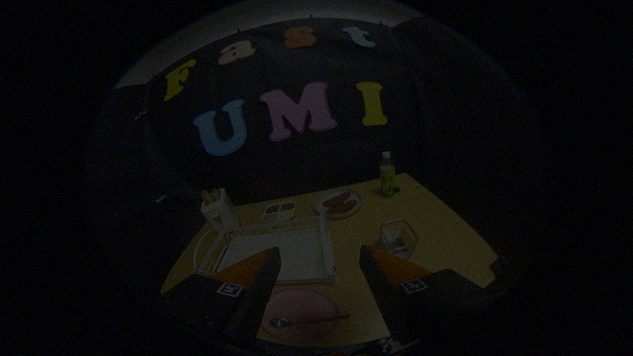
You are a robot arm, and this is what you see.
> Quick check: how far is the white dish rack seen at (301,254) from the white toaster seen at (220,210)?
37.5 cm
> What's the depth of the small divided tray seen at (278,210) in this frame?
67.4 cm
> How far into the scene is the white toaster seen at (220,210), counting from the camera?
54.3 cm
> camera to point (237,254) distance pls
46.4 cm
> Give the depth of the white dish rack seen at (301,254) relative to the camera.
43.1 cm
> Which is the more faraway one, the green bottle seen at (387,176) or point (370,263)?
the green bottle seen at (387,176)
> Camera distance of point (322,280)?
31.7 cm
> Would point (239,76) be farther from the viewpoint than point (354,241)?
yep
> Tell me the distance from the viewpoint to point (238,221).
62.6 cm
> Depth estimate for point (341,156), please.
81.7 cm
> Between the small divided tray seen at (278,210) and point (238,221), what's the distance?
19.6 cm
